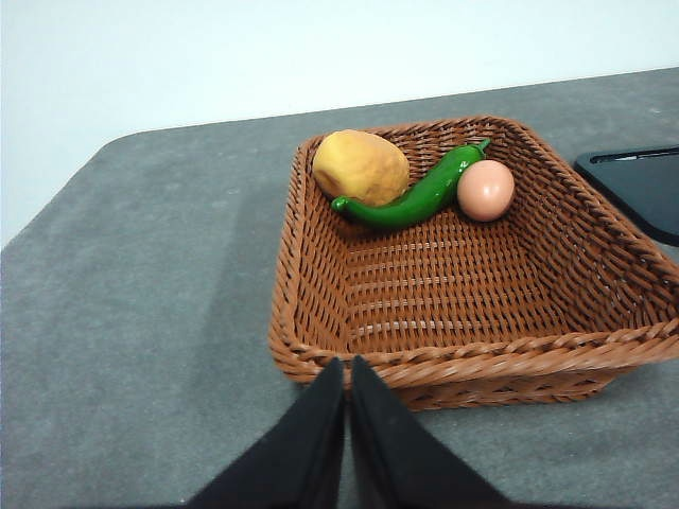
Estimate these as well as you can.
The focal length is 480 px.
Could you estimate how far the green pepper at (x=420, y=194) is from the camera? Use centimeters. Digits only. 38.1
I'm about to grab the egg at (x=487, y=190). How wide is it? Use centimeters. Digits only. 4.1
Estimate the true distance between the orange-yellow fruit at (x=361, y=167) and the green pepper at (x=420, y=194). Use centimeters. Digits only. 6.0
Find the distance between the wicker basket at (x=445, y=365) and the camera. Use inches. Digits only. 7.7
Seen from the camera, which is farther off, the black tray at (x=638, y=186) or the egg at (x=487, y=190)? black tray
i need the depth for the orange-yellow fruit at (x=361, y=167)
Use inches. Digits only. 13.7
